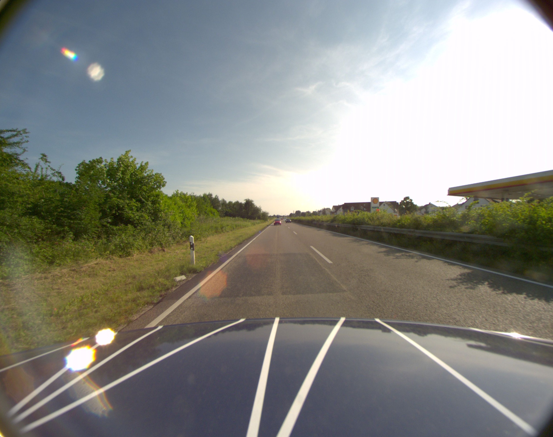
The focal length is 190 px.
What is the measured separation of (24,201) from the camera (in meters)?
5.91

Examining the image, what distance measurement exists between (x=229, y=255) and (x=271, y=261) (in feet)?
9.54

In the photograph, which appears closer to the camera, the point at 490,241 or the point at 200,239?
the point at 490,241

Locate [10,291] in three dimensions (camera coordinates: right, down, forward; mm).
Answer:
(-6613, 1748, 4809)

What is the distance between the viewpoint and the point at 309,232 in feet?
65.7

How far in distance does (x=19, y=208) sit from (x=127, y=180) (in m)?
8.79

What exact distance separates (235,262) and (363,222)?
11761 millimetres

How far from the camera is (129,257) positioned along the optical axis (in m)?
8.66

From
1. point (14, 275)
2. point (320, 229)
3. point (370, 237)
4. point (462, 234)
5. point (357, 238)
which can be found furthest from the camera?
point (320, 229)

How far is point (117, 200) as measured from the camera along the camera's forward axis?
1210 cm

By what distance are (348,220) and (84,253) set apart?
1777cm

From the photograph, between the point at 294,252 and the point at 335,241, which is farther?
the point at 335,241

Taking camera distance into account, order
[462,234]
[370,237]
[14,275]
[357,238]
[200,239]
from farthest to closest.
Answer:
[200,239] > [357,238] > [370,237] > [462,234] > [14,275]

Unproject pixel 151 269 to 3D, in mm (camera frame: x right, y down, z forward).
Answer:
(-4771, 1830, 7330)

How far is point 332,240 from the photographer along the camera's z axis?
13.2m

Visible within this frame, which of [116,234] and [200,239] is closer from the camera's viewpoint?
[116,234]

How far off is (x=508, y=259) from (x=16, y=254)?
1428 cm

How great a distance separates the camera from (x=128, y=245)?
8.85m

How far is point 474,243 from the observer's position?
642 cm

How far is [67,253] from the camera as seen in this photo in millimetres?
7288

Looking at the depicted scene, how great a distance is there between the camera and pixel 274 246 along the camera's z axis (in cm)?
1135

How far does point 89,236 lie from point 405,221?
15544mm

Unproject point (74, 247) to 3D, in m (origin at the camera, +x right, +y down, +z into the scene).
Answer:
(-8.41, 1.10, 8.04)
